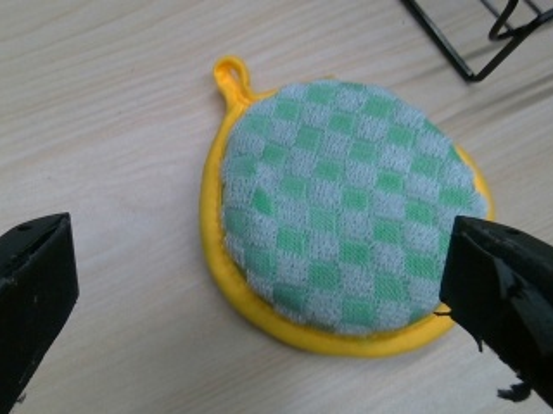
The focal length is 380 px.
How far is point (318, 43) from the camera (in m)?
0.207
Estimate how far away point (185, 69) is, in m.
0.201
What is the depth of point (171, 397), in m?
0.148
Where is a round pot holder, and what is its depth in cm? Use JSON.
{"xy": [343, 214], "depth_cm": 14.3}
